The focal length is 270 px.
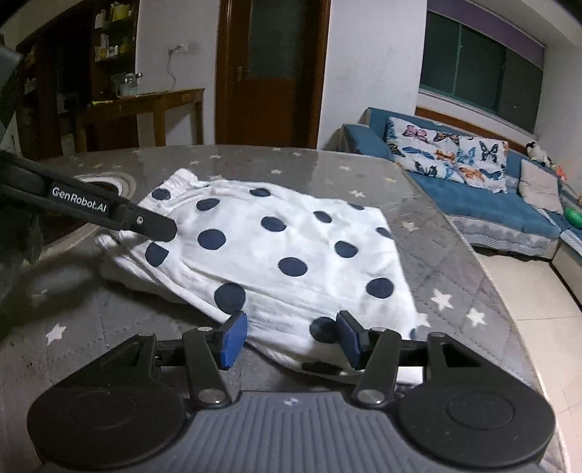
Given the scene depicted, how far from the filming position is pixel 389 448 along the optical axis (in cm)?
4.0

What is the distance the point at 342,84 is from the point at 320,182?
73.11 inches

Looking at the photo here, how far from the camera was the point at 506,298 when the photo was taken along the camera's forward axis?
3.895 ft

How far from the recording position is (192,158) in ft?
1.575

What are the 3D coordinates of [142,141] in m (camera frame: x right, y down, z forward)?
(-1.452, -1.060, 2.181)

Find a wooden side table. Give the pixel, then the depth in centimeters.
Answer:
[145,109], 128.7 centimeters

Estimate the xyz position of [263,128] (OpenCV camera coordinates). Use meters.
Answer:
(-0.250, -1.102, 2.248)

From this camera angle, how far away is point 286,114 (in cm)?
217.1

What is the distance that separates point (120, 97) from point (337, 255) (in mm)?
2281

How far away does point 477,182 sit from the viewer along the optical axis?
165.6 cm

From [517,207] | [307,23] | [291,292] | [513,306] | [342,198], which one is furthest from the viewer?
[307,23]

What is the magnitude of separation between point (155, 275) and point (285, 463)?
157 mm

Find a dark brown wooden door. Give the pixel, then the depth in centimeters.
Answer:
(272, 72), 198.3 centimeters

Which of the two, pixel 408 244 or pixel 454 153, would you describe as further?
pixel 454 153

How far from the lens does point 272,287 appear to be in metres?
0.171

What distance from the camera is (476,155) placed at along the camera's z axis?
5.558 ft

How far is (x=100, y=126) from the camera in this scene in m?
2.075

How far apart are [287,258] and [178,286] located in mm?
80

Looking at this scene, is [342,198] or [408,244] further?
[342,198]
